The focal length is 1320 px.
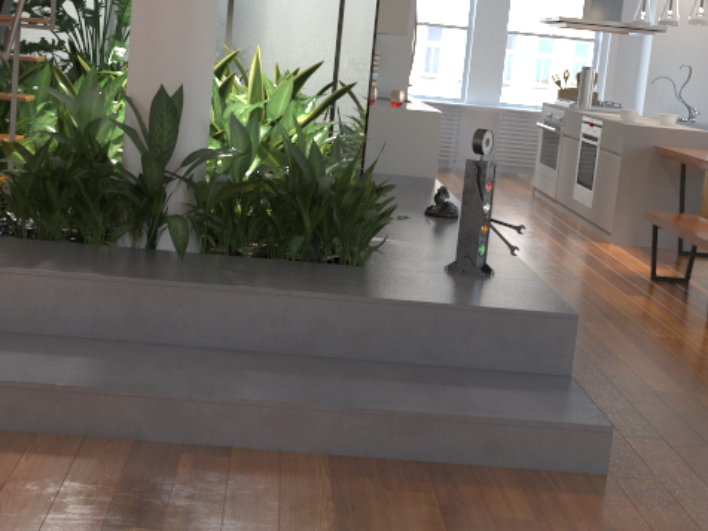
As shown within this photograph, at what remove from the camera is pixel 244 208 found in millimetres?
4990

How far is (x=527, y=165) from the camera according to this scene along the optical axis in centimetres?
1383

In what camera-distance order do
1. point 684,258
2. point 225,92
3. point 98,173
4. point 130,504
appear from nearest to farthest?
1. point 130,504
2. point 98,173
3. point 225,92
4. point 684,258

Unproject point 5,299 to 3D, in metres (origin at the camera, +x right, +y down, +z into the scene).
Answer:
(-1.16, 0.11, 4.40)

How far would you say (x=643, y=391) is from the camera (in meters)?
5.06

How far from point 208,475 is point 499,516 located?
0.80m

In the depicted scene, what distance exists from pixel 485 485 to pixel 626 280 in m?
4.09

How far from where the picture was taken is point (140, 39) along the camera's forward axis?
16.2ft

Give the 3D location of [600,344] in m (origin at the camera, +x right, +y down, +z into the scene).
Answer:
(1.09, 0.35, 5.84)

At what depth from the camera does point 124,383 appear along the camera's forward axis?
3937 millimetres

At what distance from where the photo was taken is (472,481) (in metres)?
3.81

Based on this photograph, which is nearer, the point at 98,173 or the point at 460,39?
the point at 98,173

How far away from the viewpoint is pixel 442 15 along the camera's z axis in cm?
1376

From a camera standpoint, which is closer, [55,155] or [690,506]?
[690,506]

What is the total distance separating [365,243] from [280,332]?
0.75 meters

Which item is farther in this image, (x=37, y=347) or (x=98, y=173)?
(x=98, y=173)

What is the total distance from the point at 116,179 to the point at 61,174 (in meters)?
0.21

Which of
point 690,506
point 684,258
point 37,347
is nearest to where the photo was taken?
point 690,506

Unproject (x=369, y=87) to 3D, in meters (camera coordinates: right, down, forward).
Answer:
(0.07, -0.78, 5.75)

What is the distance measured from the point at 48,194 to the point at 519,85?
9.53 m

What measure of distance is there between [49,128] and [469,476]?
2.47 meters

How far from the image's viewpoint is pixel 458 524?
3456 millimetres

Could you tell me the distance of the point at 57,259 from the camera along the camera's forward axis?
4614mm
